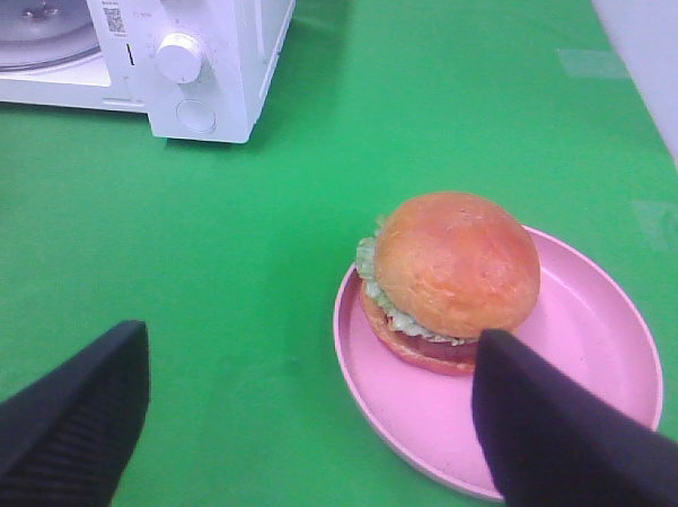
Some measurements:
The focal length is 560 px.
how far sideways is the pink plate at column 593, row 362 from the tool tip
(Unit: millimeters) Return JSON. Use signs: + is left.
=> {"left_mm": -182}
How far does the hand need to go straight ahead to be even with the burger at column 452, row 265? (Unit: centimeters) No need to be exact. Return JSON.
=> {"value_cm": 18}
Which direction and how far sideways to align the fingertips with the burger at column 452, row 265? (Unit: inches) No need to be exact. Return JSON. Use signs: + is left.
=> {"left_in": -3}
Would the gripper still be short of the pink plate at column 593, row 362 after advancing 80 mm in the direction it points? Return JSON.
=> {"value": true}
